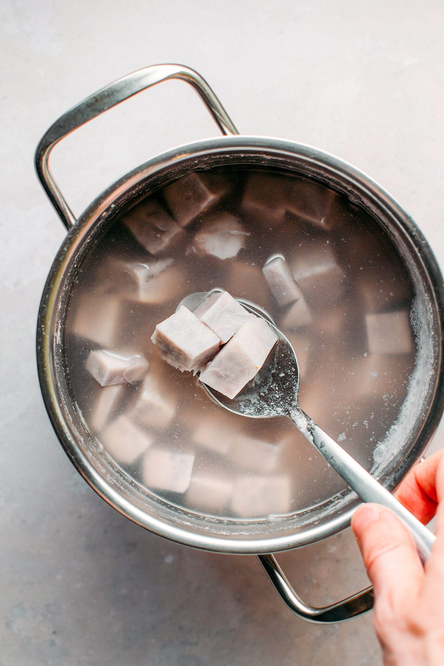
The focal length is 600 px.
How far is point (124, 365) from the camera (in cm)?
31.2
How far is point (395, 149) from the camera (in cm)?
38.2
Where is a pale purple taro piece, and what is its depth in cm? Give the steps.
Position in the image: (240, 357)
Edges: (215, 388), (267, 324)
Apparent size = sqrt((267 - 215)**2 + (388 - 324)**2) = 82 px
Actual size ~ 4.2 cm
Depth = focal length * actual size / apparent size = 600 * 4.2 / 82 = 30.7 cm
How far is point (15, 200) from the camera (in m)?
0.378
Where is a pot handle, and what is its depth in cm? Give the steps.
Position in the image: (108, 102)
Edges: (36, 166), (198, 75)
Apparent size = sqrt((198 - 36)**2 + (166 - 75)**2) = 186 px
Actual size ~ 8.4 cm
Depth = focal length * actual size / apparent size = 600 * 8.4 / 186 = 27.1 cm
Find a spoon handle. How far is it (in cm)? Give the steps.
Position in the image: (362, 480)
Edges: (292, 414), (431, 547)
Apparent size = sqrt((431 - 292)**2 + (547 - 414)**2) = 192 px
Actual size ~ 8.6 cm
Depth = focal length * actual size / apparent size = 600 * 8.6 / 192 = 26.9 cm
